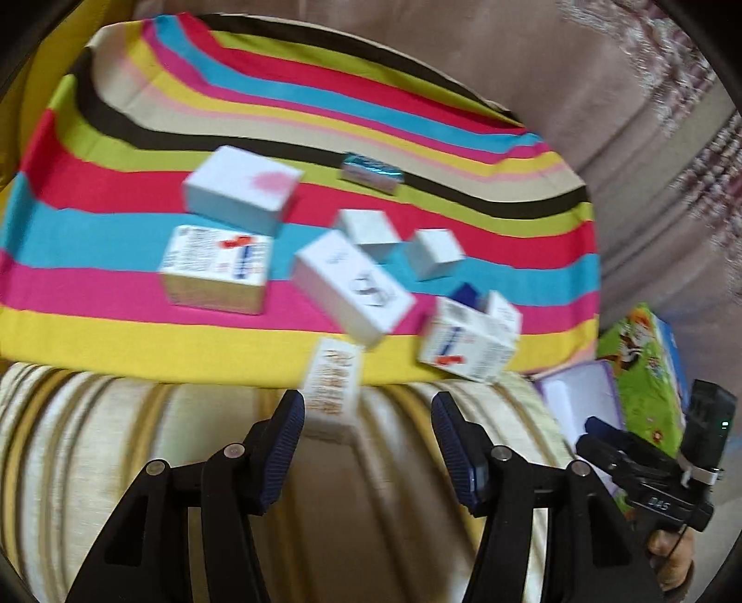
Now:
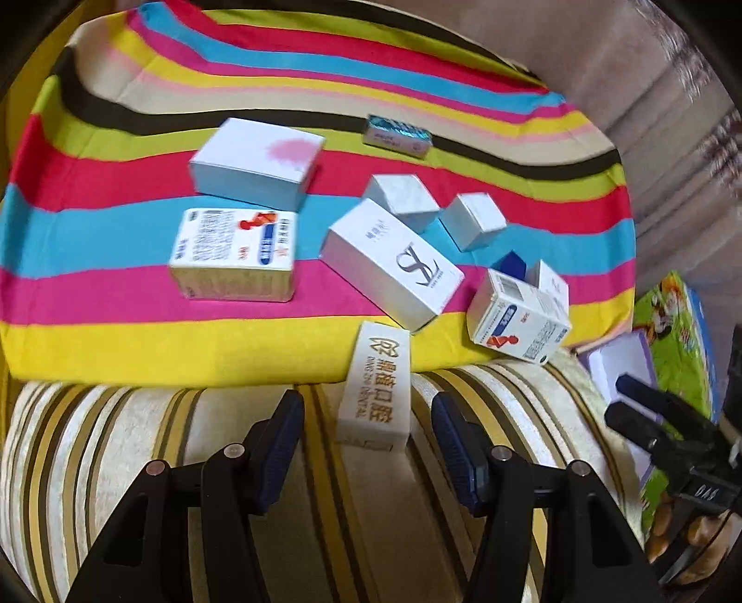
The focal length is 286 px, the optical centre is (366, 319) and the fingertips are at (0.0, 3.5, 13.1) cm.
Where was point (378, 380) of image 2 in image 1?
[332, 383]
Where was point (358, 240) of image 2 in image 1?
[320, 266]
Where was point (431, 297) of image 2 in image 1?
[380, 318]
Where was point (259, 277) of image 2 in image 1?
[235, 290]
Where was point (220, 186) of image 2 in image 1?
[208, 208]
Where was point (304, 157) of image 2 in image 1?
[282, 188]
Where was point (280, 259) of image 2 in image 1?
[255, 276]
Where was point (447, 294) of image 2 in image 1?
[396, 316]
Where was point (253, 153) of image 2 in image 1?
[239, 181]
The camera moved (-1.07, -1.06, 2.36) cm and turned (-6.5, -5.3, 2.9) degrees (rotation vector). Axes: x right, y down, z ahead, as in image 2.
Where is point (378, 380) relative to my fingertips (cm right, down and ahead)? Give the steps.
Same point in image 1: (332, 383)
Lens distortion: small
Without the rotation = (332, 383) rotated by (6.5, 5.3, -2.9) degrees = (361, 350)
Parallax in y = 350 - 380 = -30 px
Pixels from centre = 350 - 319 = 31 px
Depth = (focal length * move down - pixels from centre * move ahead) / parallax = (286 * (-1.06) - 31 * 2.36) / (-30) = (-303.16 - 73.16) / (-30) = -376.32 / (-30) = 12.5 cm
Right of the camera = (x - centre x) * depth / focal length = (378 - 366) * 12.5 / 286 = 0.5 cm
Down from the camera = (y - centre y) * depth / focal length = (380 - 319) * 12.5 / 286 = 2.7 cm
From the fingertips = (right, down, depth) - fingertips = (0.5, 2.7, 12.5) - (0.0, 3.5, 13.1) = (0.5, -0.8, -0.6) cm
Between the fingers? yes
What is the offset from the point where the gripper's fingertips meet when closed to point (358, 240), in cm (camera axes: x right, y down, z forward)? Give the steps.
Same point in image 1: (320, 266)
Lens distortion: small
Without the rotation = (320, 266) rotated by (6.5, 5.3, -2.9) degrees = (342, 234)
Parallax in x = 342 - 358 = -16 px
Pixels from centre = 342 - 366 = -24 px
Depth = (focal length * move right - pixels from centre * move ahead) / parallax = (286 * (-1.07) - (-24) * 2.36) / (-16) = (-306.02 - (-56.64)) / (-16) = -249.38 / (-16) = 15.6 cm
Right of the camera = (x - centre x) * depth / focal length = (358 - 366) * 15.6 / 286 = -0.4 cm
Down from the camera = (y - centre y) * depth / focal length = (240 - 319) * 15.6 / 286 = -4.3 cm
From the fingertips = (right, down, depth) - fingertips = (-0.4, -4.3, 15.6) - (0.0, 3.5, 13.1) = (-0.4, -7.8, 2.5) cm
Between the fingers? no
